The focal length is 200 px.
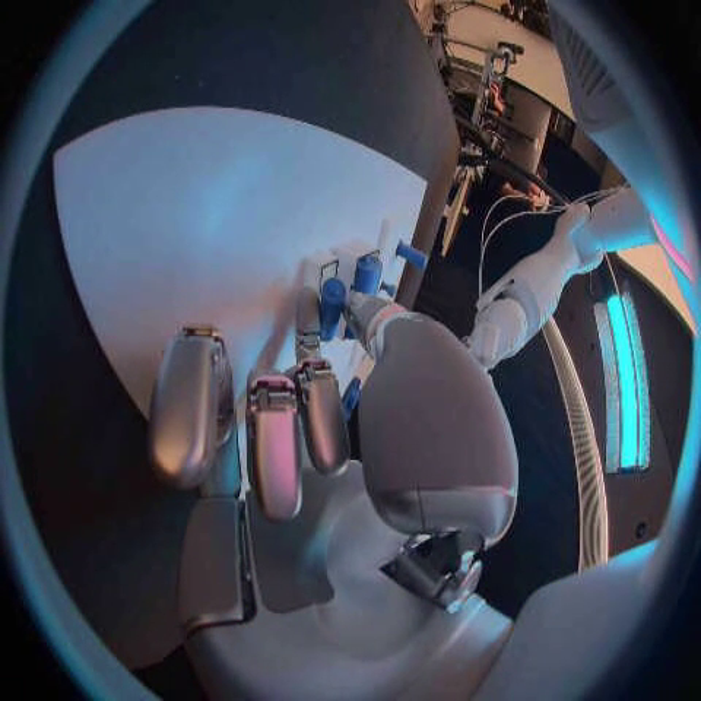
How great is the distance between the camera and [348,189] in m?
0.12

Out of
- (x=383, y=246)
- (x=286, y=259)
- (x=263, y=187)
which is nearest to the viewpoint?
(x=263, y=187)

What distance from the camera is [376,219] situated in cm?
17.4

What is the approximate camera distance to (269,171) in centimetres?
7.1

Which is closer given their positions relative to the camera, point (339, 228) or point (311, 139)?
point (311, 139)

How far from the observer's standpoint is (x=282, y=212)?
0.287 feet

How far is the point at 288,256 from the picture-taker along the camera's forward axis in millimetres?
104

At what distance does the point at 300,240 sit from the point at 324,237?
2.3cm

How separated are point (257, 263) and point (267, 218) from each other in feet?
0.06

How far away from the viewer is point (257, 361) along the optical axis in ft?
0.38

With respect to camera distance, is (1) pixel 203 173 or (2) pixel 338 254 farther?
(2) pixel 338 254

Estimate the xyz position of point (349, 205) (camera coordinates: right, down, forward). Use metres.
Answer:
(0.003, -0.085, 0.131)

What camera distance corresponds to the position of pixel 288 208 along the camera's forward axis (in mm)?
89

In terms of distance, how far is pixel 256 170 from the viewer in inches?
2.57

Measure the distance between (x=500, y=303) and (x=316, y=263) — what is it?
0.35 meters

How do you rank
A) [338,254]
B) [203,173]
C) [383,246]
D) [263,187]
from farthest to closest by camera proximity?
[383,246] → [338,254] → [263,187] → [203,173]

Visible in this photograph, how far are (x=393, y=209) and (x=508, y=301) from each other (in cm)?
26.4

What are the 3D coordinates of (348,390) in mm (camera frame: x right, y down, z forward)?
(4, 59, 341)

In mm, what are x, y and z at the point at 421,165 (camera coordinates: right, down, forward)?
(107, -209, 222)

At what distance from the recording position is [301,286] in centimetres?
12.4

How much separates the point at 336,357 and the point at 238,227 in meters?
0.17

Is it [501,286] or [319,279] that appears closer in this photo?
[319,279]

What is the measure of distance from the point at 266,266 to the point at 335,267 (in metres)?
0.05
